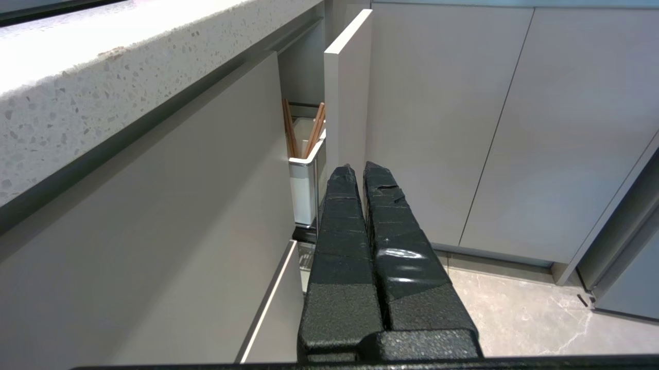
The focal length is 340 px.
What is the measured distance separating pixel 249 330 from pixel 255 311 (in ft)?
0.09

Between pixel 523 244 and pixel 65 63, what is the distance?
1.11 m

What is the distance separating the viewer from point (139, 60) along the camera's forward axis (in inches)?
7.24

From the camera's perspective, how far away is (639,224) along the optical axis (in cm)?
78.3

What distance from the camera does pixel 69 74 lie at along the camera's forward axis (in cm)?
14.8

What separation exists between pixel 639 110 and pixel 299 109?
724mm

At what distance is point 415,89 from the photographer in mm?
779

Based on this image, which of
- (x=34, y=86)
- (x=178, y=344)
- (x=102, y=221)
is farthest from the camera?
(x=178, y=344)

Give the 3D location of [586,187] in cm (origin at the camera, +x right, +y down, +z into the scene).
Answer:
(64.6, -0.9, 81.4)

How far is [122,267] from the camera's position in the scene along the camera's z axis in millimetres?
225

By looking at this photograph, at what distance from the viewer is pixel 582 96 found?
695 millimetres

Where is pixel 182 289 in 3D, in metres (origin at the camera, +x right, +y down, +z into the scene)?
(-0.130, 0.089, 0.299)

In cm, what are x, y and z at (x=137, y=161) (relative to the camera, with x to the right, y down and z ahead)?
(-12.7, -2.0, 22.1)

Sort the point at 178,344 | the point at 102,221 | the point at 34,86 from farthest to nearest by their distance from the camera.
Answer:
the point at 178,344, the point at 102,221, the point at 34,86

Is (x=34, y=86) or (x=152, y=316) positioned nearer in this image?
(x=34, y=86)

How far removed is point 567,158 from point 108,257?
0.92 metres

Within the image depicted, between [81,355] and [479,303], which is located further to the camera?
[479,303]

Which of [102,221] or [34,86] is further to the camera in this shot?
[102,221]

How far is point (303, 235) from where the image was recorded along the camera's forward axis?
0.70 m

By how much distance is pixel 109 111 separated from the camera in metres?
0.17

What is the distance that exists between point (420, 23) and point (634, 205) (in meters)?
0.69

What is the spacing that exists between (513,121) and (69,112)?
2.739 feet

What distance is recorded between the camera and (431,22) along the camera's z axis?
0.69 meters
